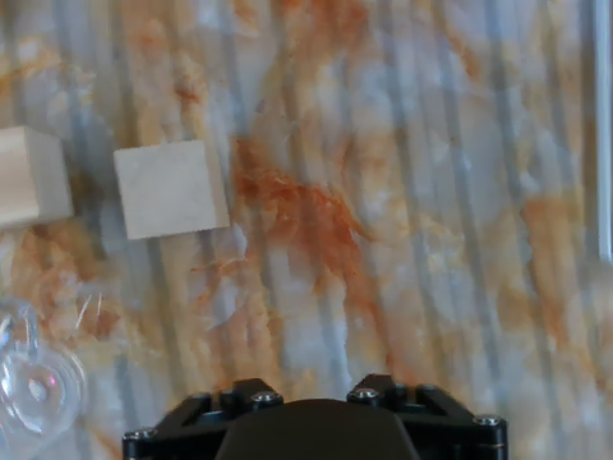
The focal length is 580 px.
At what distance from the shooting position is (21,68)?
443mm

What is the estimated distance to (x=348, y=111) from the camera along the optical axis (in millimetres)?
444

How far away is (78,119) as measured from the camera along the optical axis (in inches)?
17.46

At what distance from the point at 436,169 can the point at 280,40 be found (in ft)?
0.508

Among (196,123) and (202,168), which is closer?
(202,168)

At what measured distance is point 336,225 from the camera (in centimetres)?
44.5

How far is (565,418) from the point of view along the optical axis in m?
0.448

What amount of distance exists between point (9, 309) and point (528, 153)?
415 mm

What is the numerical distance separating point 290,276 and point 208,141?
12.1 cm

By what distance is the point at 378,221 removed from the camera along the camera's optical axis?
0.445 m

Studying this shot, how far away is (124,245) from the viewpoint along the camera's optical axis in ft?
1.459

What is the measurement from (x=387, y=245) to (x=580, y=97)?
18.7 centimetres

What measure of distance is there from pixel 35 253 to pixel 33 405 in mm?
116

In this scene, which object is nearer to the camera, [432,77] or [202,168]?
[202,168]

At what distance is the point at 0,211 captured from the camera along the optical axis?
1.256ft

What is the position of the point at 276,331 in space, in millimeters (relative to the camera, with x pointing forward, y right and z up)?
(446, -23, -79)

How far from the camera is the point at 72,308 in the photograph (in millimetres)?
445

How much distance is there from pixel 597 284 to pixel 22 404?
45.3cm

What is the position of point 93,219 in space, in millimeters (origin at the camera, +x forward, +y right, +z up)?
(444, -162, 8)

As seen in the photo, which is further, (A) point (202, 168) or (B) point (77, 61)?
(B) point (77, 61)

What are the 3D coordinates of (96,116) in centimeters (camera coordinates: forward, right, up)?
(44.4, -15.9, 8.6)
